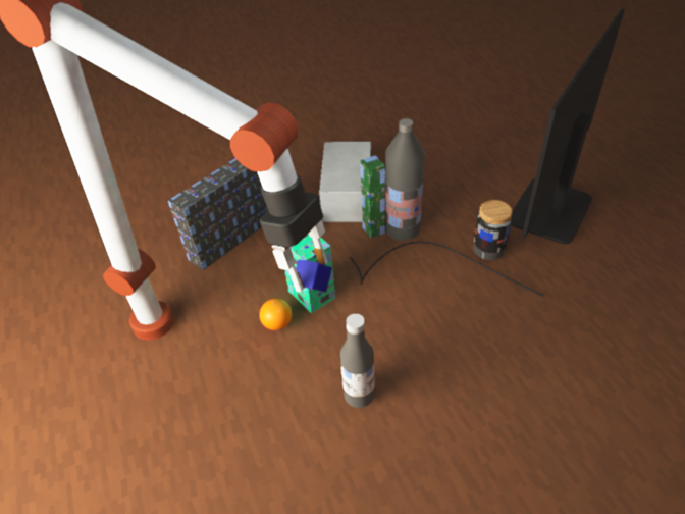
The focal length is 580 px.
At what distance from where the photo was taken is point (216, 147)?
1751 mm

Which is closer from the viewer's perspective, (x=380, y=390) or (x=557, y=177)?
(x=380, y=390)

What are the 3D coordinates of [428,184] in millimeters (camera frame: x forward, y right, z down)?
(1583, 239, -202)

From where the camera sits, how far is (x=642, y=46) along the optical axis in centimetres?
210.4

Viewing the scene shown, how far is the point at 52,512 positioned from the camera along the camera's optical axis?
1.01 meters

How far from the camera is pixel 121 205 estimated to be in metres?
1.03

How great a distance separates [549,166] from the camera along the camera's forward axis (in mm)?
1194

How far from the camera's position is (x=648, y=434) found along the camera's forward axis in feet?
3.38

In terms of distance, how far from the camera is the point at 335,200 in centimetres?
143.9

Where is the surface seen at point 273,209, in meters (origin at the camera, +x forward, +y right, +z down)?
(0.833, -0.097, -0.068)

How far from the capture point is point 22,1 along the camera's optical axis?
73.6 cm

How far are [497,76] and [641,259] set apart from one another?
92.0cm

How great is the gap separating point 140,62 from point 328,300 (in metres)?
0.68

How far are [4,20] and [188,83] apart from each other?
24.1 cm

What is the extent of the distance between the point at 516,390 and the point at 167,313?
742 millimetres

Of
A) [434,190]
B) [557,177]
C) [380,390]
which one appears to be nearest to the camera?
[380,390]

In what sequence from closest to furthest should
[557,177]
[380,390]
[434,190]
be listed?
[380,390] < [557,177] < [434,190]

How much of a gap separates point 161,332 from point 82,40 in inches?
25.88

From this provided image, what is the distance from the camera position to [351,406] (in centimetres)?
111.5

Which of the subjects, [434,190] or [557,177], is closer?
[557,177]

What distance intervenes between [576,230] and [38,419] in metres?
1.25

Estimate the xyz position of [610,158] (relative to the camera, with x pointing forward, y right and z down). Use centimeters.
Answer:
(162.6, 78.0, -28.7)
